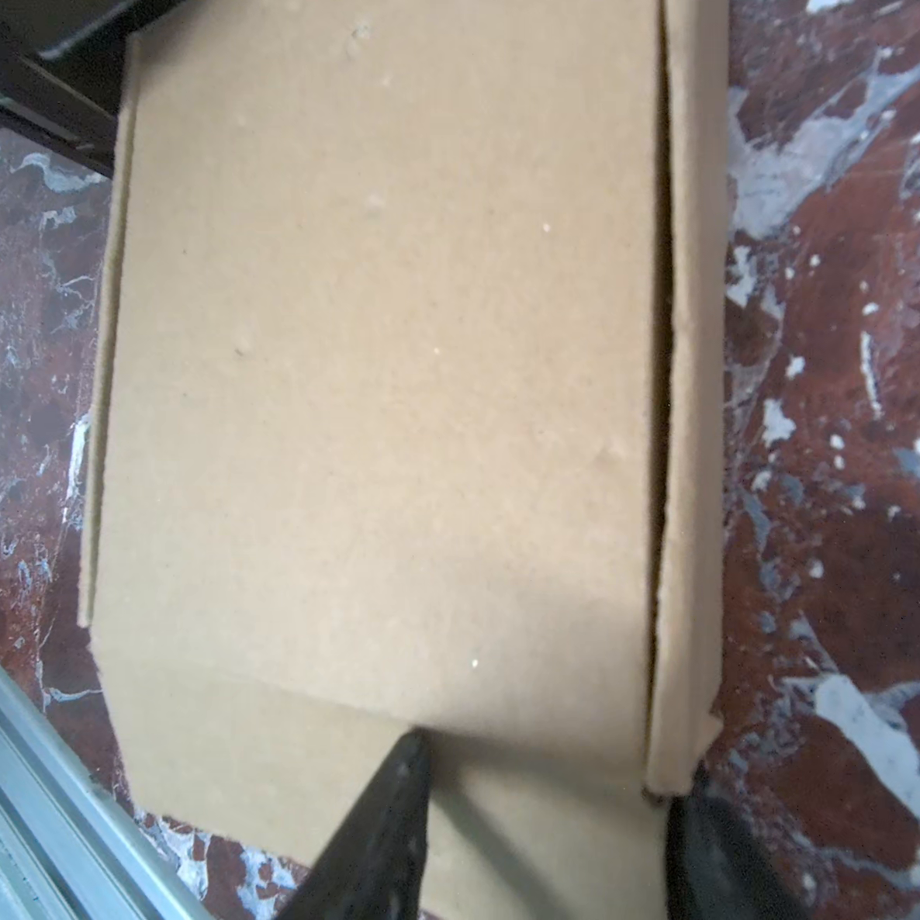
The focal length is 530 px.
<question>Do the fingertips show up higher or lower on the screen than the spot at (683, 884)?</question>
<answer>higher</answer>
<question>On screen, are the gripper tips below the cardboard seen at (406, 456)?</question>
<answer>yes</answer>
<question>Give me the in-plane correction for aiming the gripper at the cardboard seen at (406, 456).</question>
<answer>left: 2.1 centimeters / up: 4.6 centimeters</answer>
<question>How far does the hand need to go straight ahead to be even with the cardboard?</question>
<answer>~2.1 centimeters</answer>
